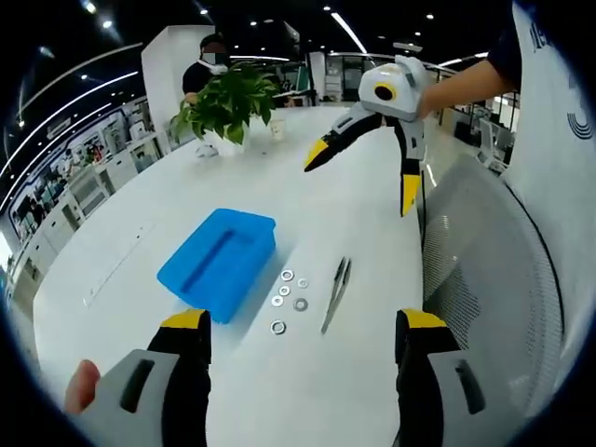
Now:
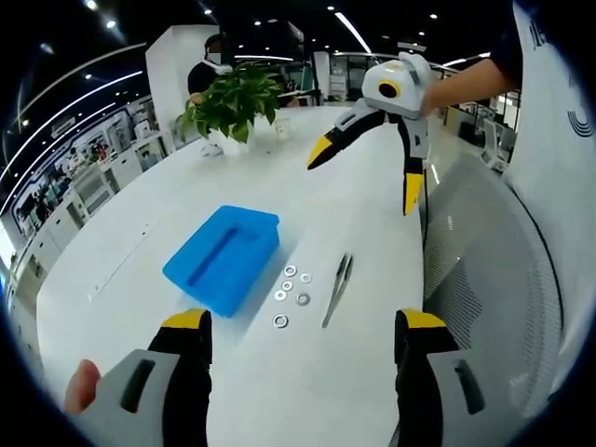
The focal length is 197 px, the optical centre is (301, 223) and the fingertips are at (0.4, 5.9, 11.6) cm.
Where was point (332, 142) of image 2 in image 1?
[329, 144]
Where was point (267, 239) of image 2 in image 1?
[264, 243]
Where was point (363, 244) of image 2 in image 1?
[360, 247]
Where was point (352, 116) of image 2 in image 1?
[349, 119]
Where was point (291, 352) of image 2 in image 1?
[289, 358]
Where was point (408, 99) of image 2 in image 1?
[404, 101]
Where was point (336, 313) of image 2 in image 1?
[334, 318]
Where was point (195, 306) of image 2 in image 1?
[192, 308]
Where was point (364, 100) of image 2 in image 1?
[361, 103]
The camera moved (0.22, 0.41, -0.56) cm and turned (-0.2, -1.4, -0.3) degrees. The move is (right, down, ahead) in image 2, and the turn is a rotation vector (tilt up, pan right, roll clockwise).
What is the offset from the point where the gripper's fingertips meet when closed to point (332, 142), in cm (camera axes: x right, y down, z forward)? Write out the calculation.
Match in image 1: (329, 144)
Lens distortion: small
Without the rotation = (329, 144) rotated by (0.2, 1.4, 0.3) degrees = (334, 143)
Parallax in x = 334 - 332 = 2 px, too small to triangulate
Depth ~ 24.2 cm
Right of the camera ~ 4.2 cm
Down from the camera ~ -10.8 cm
From the fingertips = (right, down, depth) - fingertips = (4.2, -10.8, 24.2) - (0.4, 5.9, 11.6) = (3.8, -16.7, 12.6) cm
Between the fingers? no
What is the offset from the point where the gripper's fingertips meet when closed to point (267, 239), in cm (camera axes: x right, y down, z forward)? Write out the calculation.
Match in image 1: (264, 243)
Lens distortion: small
Without the rotation = (264, 243) rotated by (0.2, 1.4, 0.3) degrees = (269, 242)
Parallax in y = 242 - 239 = 3 px, too small to triangulate
Depth ~ 28.6 cm
Right of the camera = (x - centre x) * depth / focal length = (267 - 301) * 28.6 / 197 = -4.9 cm
Down from the camera = (y - centre y) * depth / focal length = (239 - 223) * 28.6 / 197 = 2.3 cm
From the fingertips = (right, down, depth) - fingertips = (-4.9, 2.3, 28.6) - (0.4, 5.9, 11.6) = (-5.3, -3.6, 17.0) cm
Between the fingers? no
